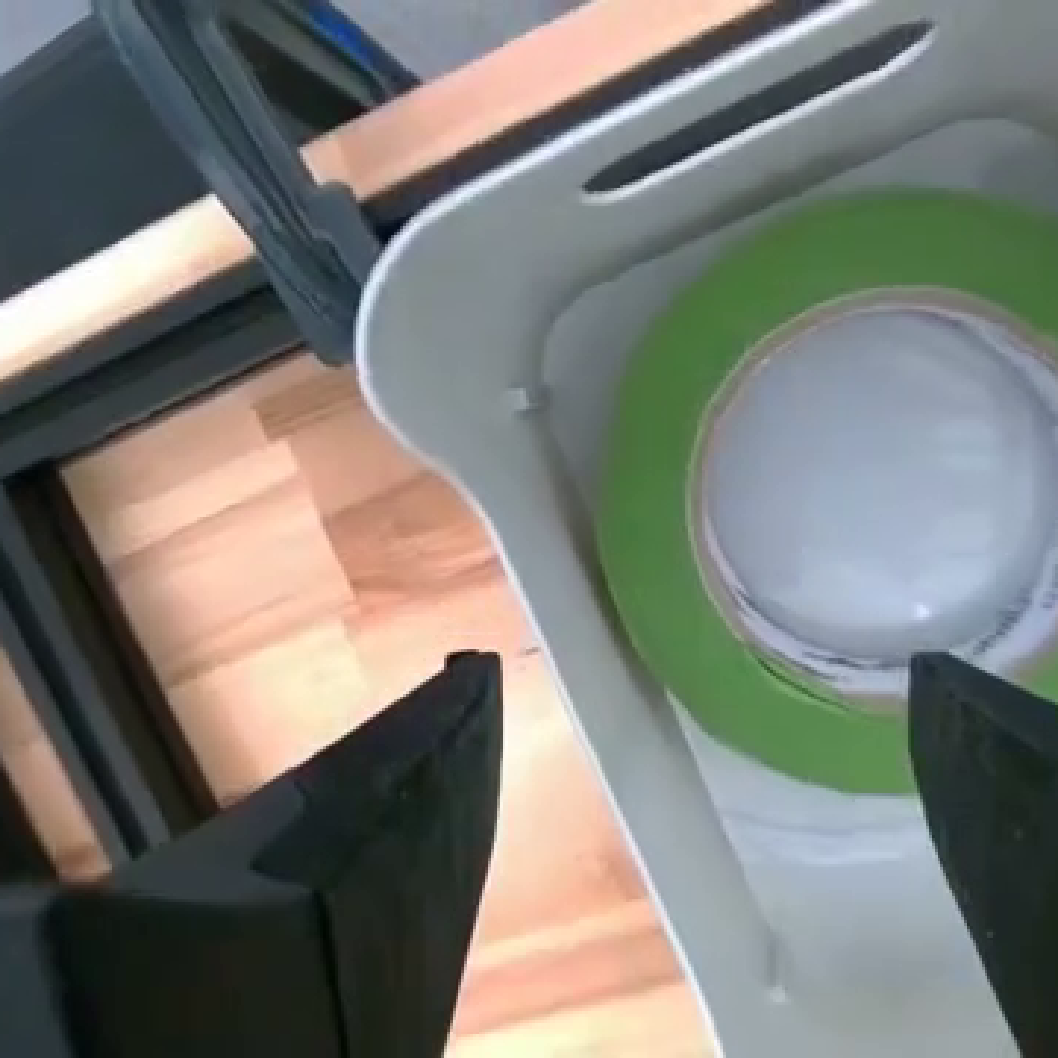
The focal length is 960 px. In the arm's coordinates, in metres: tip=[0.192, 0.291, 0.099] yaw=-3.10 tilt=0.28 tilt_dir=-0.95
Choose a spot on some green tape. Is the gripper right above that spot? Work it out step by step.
Green tape: at (968, 245)
Where the gripper would land: (750, 573)
Offset right in the picture ~ 0.041 m
Offset up in the picture ~ 0.065 m
Picture right, in the arm's axes = (cos(yaw), sin(yaw)) = (cos(-3.10), sin(-3.10)) = (-0.999, -0.042)
Picture up, in the arm's axes = (-sin(yaw), cos(yaw)) = (0.042, -0.999)
Move = offset right * picture right + offset up * picture up = 0.041 * (-0.999, -0.042) + 0.065 * (0.042, -0.999) = (-0.038, -0.067) m
Goal = tip + move = (0.192, 0.291) + (-0.038, -0.067) = (0.154, 0.224) m
Distance to move = sqrt((-0.038)**2 + (-0.067)**2) = 0.077 m
Lined up (within 0.02 m)? 0.077 >= 0.02, so no
